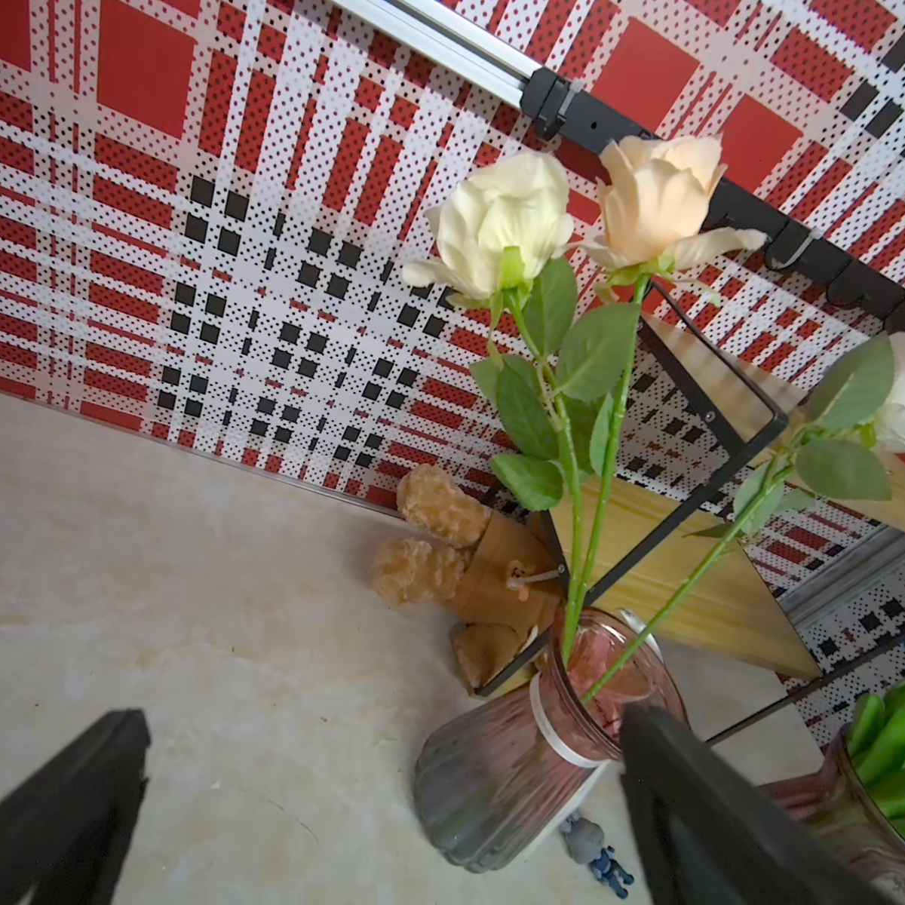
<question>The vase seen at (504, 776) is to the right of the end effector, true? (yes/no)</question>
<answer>Yes</answer>
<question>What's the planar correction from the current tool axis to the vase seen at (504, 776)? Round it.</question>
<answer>It's 0.09 metres to the right and 0.27 metres down in the gripper's frame.</answer>
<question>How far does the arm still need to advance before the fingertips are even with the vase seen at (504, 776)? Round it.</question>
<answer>The vase seen at (504, 776) is 0.16 metres ahead.</answer>
